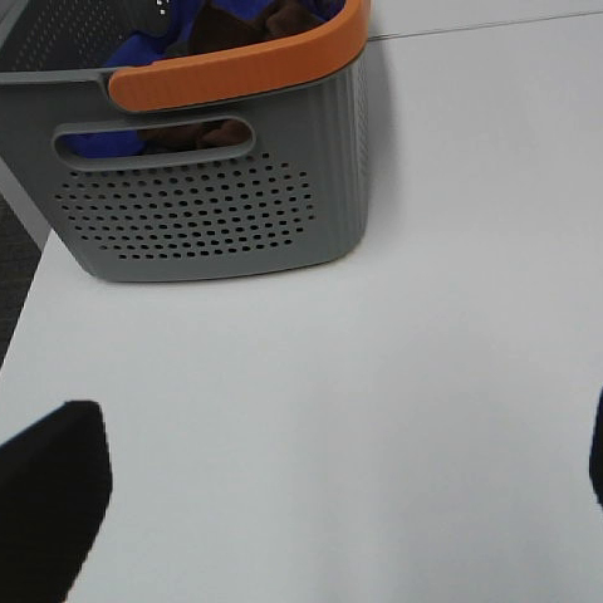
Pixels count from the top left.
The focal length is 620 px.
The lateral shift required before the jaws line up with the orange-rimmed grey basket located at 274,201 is 4.4 cm left.
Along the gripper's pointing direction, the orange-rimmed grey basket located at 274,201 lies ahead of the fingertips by 31.1 cm.
